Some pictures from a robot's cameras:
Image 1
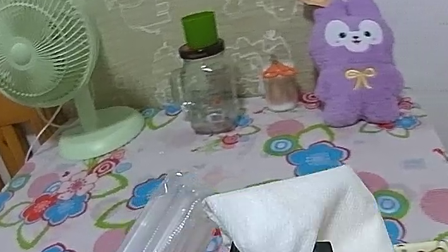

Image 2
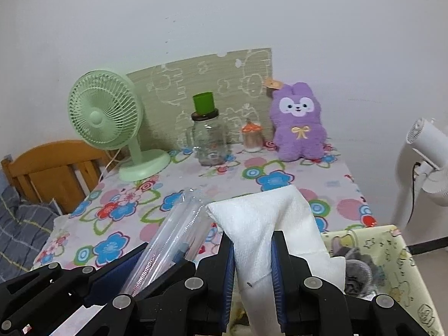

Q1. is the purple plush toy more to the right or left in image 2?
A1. right

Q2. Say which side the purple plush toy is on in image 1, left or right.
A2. right

